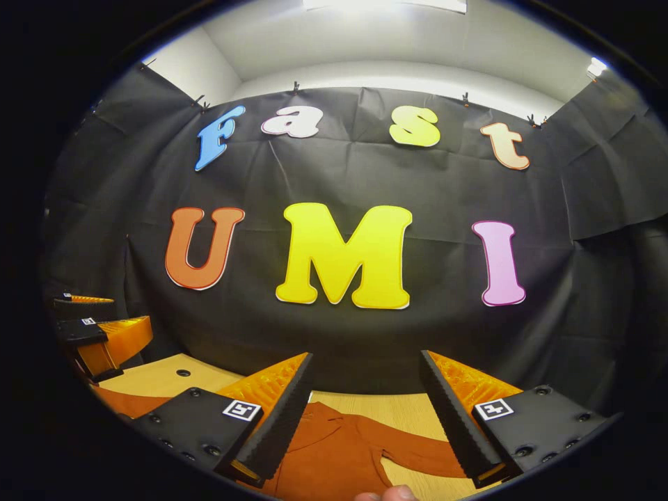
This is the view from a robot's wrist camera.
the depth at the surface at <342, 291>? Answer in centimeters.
Maybe 59.5 cm.
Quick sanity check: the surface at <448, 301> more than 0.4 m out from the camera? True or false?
true
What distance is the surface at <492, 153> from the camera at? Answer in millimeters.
Looks like 679 mm.
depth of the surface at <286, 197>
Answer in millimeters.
682 mm or so.
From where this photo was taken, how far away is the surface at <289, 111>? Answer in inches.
The camera is 31.2 in from the surface at <289, 111>.
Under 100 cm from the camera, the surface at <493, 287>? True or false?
true
